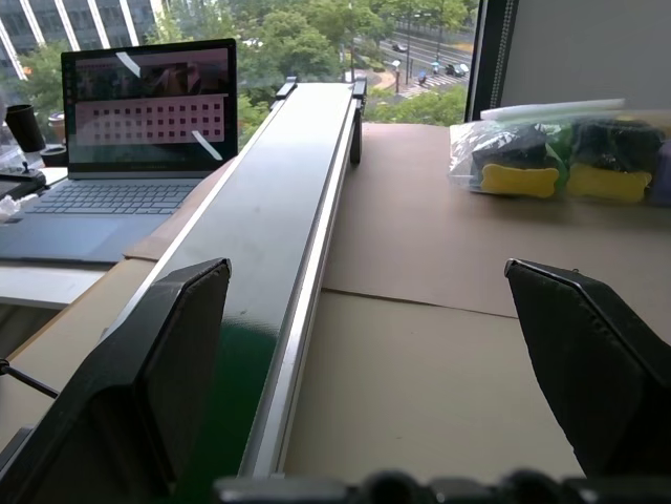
Operator: Hey, which is nearer the camera, the surface at (449, 217) or the green rail @ (267, 264)? Tell me briefly.
Robot: I'd say the green rail @ (267, 264).
Operator: depth from camera for the surface at (152, 186)
Tell me briefly.
Robot: Close to 639 millimetres.
Operator: I want to know how far the surface at (569, 148) is from the camera. Tell me briefly.
Robot: Roughly 390 millimetres from the viewpoint.
Operator: Would you say the surface at (606, 303) is behind the surface at (25, 203), depth-wise, from the camera's view?
Robot: No
